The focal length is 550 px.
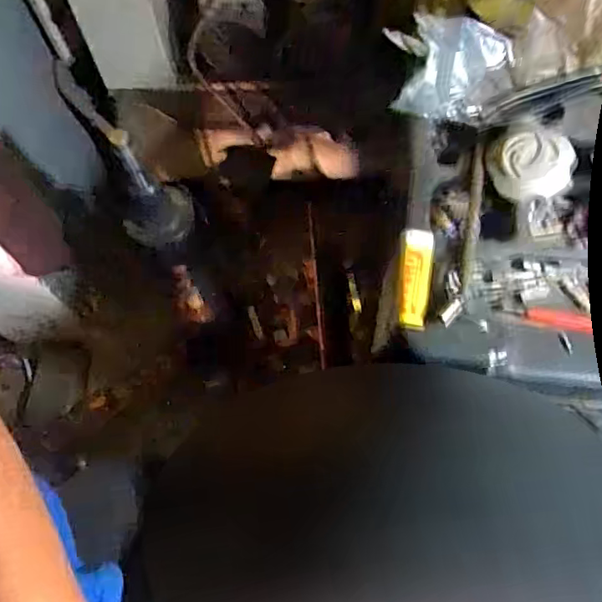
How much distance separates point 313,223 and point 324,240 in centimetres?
5.1

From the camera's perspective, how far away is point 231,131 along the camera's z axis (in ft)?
4.195

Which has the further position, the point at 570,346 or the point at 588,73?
the point at 588,73

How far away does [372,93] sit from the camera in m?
1.238

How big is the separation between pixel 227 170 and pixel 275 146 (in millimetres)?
131

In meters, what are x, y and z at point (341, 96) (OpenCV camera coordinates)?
(0.092, -0.462, 1.253)

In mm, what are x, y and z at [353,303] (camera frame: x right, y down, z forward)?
(138, 6, 1464)

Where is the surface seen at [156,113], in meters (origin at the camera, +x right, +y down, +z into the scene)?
(-0.323, -0.420, 1.241)

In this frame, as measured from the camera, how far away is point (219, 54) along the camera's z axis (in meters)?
1.154

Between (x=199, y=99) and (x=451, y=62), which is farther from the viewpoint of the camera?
(x=199, y=99)

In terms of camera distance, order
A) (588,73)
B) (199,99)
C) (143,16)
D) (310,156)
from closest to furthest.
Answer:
(588,73) → (143,16) → (199,99) → (310,156)

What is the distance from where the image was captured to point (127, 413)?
1.353m

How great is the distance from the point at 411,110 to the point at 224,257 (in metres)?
0.792

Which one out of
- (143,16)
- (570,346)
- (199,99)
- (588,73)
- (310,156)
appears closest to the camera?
(570,346)

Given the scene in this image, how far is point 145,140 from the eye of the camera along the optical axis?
4.191ft

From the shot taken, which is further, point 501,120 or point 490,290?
point 501,120

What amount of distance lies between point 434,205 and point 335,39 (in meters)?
0.699

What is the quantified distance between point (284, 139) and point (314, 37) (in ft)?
0.759

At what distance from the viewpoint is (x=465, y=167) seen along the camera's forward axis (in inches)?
24.75

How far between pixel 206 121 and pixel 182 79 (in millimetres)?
101

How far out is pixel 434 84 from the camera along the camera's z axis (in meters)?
0.634

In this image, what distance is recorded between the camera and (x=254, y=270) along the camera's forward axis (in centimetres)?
135.9

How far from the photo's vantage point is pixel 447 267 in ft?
1.815
